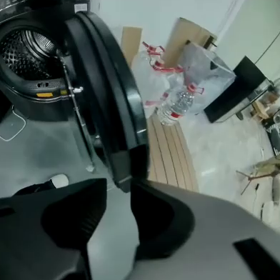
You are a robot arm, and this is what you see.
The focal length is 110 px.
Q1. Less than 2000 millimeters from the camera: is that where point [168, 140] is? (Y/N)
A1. Y

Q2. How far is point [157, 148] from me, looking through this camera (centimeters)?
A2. 101.8

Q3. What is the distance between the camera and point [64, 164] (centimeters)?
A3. 66.0

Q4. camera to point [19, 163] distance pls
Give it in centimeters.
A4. 49.0

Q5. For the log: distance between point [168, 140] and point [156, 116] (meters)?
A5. 0.275

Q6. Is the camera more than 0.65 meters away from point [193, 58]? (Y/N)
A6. Y

